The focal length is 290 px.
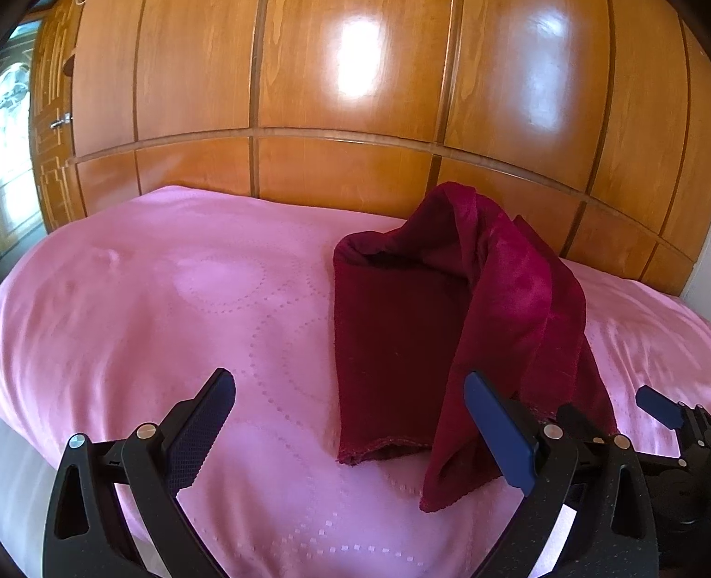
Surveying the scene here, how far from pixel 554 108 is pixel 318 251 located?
0.582 metres

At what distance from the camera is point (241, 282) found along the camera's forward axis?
0.312 metres

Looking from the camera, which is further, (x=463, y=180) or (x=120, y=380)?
(x=463, y=180)

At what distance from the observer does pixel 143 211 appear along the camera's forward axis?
480 mm

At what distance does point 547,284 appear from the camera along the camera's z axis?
20.7cm

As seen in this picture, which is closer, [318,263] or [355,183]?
[318,263]

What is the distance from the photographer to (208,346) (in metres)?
0.236

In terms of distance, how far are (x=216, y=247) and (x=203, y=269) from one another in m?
0.060

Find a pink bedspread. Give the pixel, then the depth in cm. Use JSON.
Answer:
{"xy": [166, 308], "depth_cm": 26.4}

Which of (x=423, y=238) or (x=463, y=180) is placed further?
(x=463, y=180)

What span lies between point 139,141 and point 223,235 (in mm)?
488

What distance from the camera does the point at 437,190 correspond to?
0.850 feet

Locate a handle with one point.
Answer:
[59, 120]

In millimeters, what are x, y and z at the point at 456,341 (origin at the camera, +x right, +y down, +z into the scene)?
(98, 50, 266)

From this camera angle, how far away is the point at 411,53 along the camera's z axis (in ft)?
1.310

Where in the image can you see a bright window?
[4, 123]

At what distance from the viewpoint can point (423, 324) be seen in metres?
0.281

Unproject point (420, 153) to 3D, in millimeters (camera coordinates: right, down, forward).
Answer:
(131, -271, 521)

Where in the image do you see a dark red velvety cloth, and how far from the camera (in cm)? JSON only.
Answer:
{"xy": [397, 332], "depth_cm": 27.0}

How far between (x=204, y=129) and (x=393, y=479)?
695 mm

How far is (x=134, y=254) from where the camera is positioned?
1.099 feet
